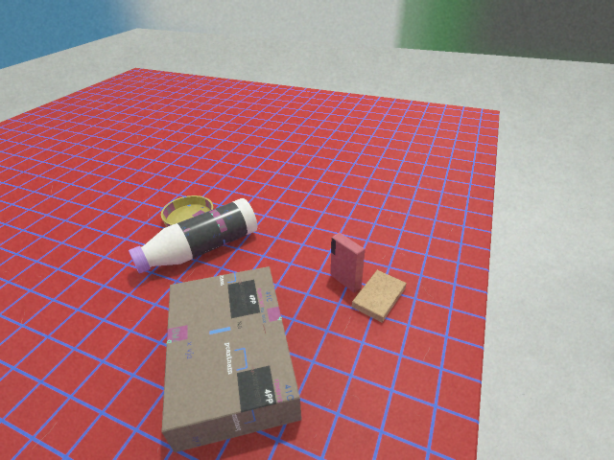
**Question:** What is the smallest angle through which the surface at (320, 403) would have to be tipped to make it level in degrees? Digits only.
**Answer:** 0

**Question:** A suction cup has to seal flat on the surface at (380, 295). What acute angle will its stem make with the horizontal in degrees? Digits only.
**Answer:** 90

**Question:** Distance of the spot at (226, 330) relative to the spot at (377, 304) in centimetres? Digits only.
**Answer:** 16

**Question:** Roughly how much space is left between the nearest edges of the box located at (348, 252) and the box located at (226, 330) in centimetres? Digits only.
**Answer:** 7

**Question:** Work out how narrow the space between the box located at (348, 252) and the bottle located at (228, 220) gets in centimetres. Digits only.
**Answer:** 12

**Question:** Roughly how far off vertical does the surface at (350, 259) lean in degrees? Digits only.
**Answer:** 0

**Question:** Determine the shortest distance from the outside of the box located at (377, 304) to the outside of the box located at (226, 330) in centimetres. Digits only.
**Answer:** 8

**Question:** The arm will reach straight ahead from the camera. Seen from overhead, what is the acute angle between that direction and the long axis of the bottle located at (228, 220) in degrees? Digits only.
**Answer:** 56

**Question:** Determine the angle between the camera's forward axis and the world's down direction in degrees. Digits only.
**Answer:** 51

